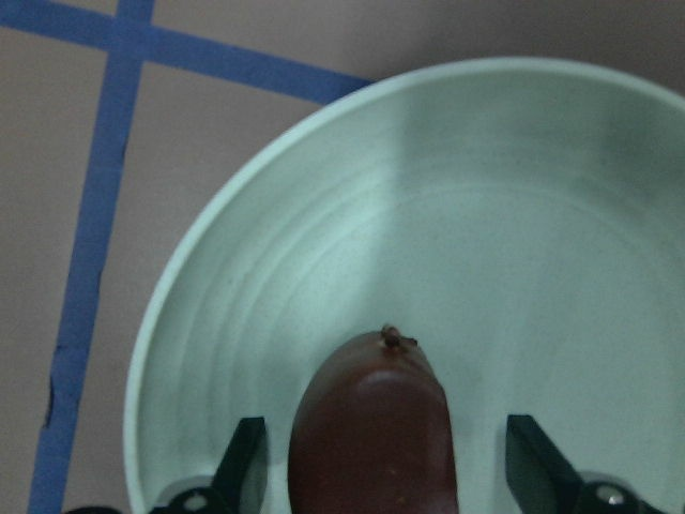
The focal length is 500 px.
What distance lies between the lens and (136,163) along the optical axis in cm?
14.2

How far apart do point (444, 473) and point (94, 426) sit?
0.347 feet

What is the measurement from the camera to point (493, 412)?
154 mm

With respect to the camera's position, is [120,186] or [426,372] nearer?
[426,372]

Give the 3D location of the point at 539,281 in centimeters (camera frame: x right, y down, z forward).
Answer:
(5.8, 0.8, 14.9)

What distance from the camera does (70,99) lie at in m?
0.14

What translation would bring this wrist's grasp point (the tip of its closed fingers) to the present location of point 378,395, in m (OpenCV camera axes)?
(-0.005, -0.026, -0.047)

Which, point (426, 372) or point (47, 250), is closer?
point (426, 372)

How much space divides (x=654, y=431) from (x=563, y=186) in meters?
0.08

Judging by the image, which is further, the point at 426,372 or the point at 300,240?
the point at 300,240

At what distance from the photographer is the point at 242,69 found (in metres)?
0.14

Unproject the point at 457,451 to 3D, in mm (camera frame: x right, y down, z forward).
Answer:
(34, 61, 155)

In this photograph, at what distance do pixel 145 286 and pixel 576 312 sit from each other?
130 mm

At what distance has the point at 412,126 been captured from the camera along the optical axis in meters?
0.13

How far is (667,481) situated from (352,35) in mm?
168

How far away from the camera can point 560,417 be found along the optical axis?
6.09 inches

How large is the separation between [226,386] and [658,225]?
13.5 centimetres

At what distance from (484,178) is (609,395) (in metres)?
0.08

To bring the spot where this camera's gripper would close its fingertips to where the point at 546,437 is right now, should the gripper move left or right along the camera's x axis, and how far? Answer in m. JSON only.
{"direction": "right", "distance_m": 0.042}

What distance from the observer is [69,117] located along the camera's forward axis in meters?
0.14

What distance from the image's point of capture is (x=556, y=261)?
14.9 centimetres

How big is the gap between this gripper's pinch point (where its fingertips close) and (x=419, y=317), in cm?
4.3

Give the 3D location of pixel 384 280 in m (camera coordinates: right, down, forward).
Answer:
(0.011, 0.007, 0.147)

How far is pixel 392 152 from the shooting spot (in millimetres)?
135
